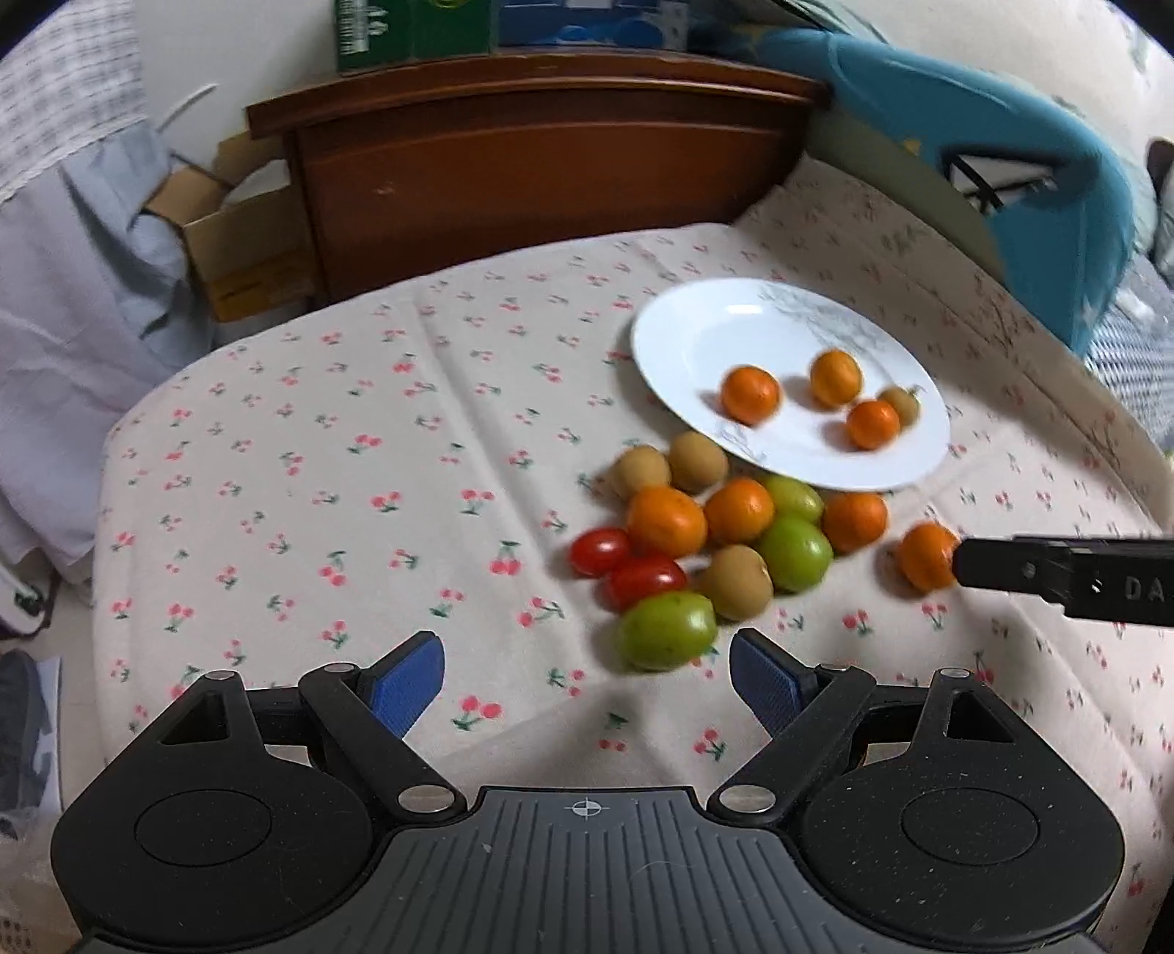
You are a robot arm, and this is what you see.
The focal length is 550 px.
How wide is the green fruit, so I know how far to open the claw?
1: 17 centimetres
2: 10 centimetres
3: 6 centimetres
4: 4 centimetres
4
Of the dark wooden headboard and the green fruit, which one is farther from the camera?
1: the green fruit
2: the dark wooden headboard
2
